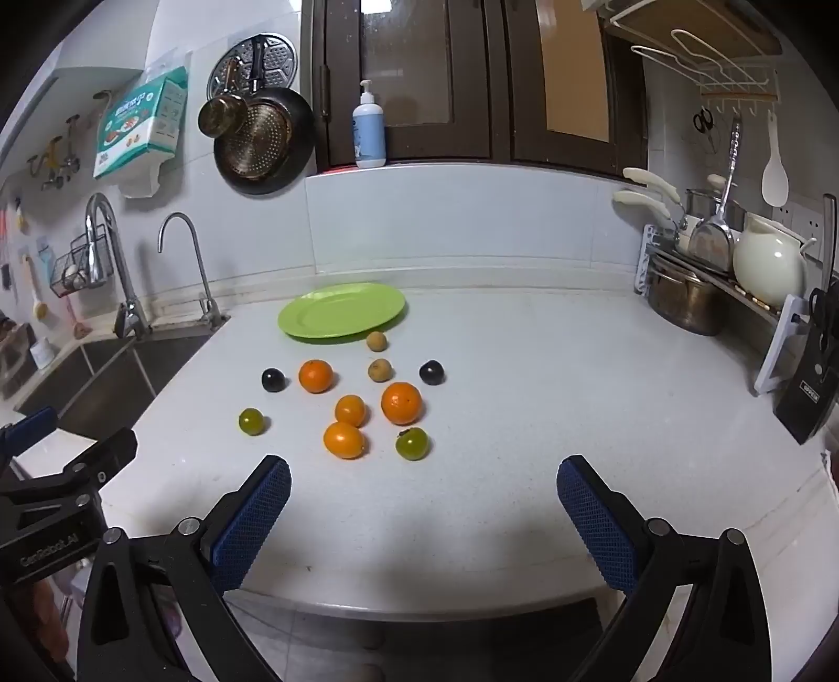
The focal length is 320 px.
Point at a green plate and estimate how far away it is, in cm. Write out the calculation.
Position in the image: (336, 311)
Endpoints: (277, 322), (404, 298)
Span in pixels = √((404 - 277)² + (322 - 298)²) = 129 px
Real span ≈ 21.8 cm
Depth = focal length × real span / span in pixels = 320 × 21.8 / 129 = 54.1 cm
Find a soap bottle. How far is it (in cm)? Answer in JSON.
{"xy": [368, 117], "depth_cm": 45.9}
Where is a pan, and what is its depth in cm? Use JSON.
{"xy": [260, 157], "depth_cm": 44.9}
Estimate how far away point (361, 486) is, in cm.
25.1
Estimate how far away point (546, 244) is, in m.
0.593
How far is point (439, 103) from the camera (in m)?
0.505
